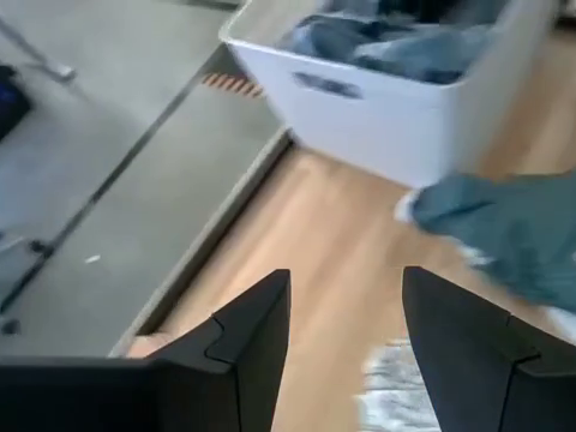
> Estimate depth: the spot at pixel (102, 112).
approx. 2.55 metres
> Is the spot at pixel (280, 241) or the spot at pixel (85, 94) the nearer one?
the spot at pixel (280, 241)
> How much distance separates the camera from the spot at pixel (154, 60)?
approx. 2.63 metres
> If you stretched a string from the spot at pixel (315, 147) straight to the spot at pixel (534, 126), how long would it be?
approx. 0.30 metres
